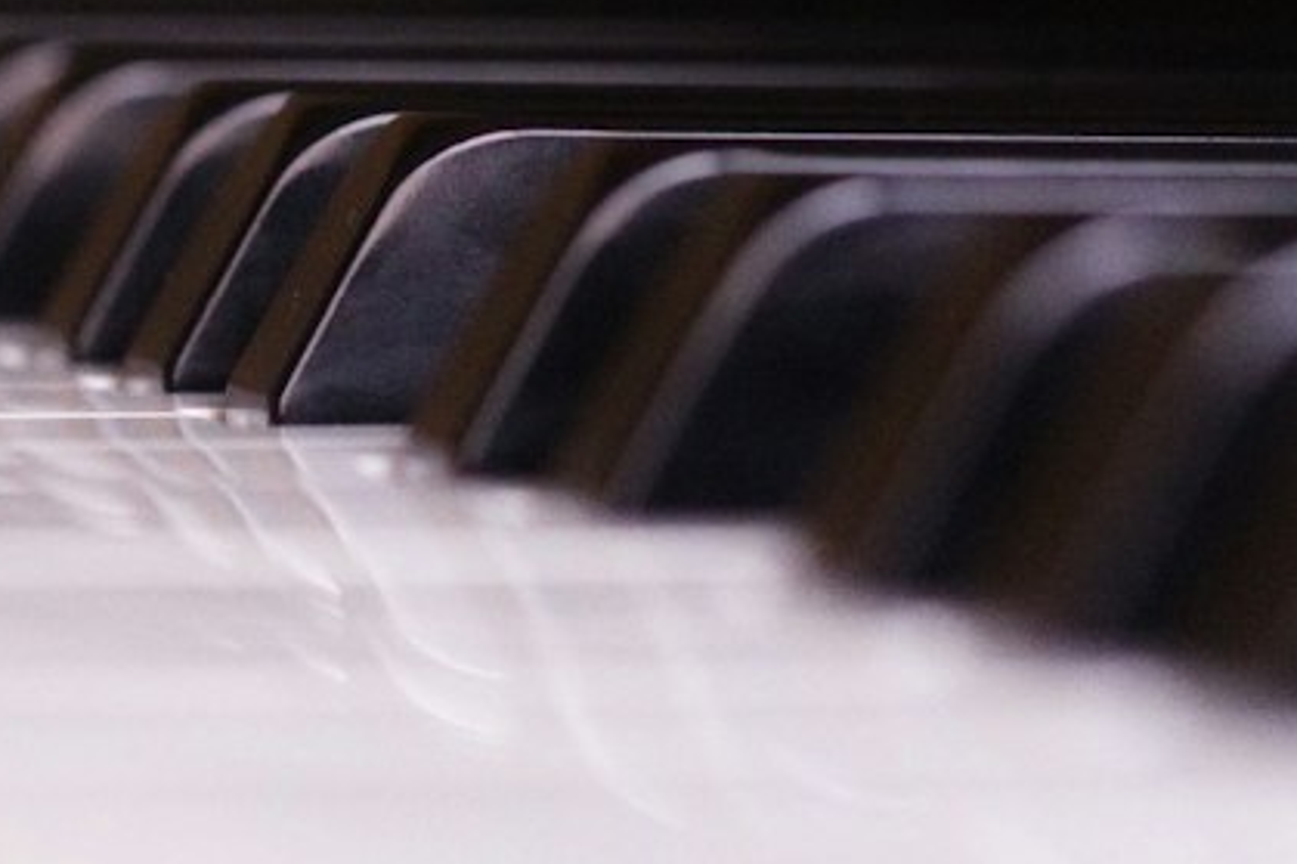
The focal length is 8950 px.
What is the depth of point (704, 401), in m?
0.34
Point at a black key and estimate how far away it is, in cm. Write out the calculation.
Position in the image: (982, 391)
Opposite edges: (834, 568), (1149, 218)
Size in the image = sqrt((1149 - 834)^2 + (568 - 218)^2) = 471 px
Real size ≈ 1.7 cm
Distance = focal length * real size / size in the image = 8950 * 1.7 / 471 = 32.3 cm
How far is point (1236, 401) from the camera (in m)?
0.31
